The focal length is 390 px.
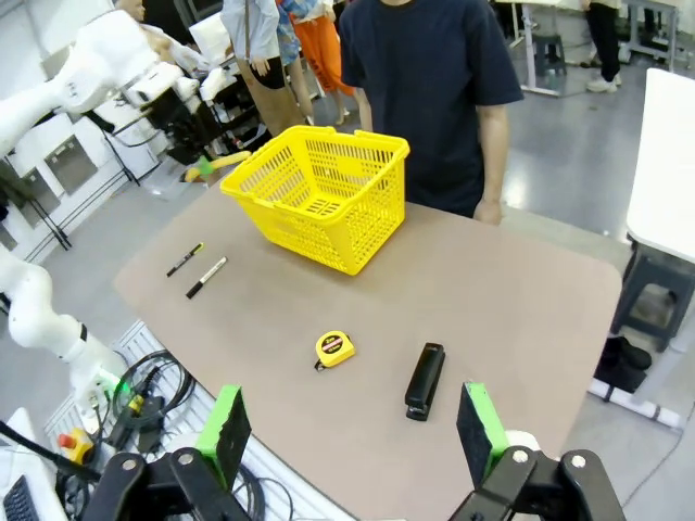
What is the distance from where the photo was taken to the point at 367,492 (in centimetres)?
50.4

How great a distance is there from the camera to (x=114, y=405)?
0.864m

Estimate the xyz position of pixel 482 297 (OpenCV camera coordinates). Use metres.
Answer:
(0.239, 0.046, 0.671)

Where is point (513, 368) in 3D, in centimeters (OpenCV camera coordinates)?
(25.9, 15.1, 56.8)

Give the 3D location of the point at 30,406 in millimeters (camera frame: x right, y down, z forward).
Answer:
(-2192, 932, 1985)

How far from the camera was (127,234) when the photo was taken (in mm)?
2975

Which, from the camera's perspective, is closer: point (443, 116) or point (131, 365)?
point (443, 116)

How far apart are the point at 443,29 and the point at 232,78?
264.2 centimetres

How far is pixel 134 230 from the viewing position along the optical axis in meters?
2.993

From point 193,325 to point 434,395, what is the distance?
54.1 cm

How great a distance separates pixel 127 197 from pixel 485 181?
12.108ft

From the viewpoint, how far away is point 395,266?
0.780m

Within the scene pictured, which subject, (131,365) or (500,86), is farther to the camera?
(131,365)

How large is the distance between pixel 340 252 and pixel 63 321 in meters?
0.716

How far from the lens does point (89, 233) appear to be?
10.726 feet

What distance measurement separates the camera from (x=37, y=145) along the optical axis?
286.4 cm

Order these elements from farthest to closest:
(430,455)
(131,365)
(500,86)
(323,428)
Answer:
(131,365) > (500,86) > (323,428) > (430,455)

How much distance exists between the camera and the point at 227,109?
3.036 m

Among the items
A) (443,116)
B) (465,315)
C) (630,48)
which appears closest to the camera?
(465,315)

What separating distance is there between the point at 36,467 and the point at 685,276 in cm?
215.0

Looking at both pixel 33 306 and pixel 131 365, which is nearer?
pixel 33 306

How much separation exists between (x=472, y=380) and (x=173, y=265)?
815 millimetres

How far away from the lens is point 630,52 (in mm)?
3048
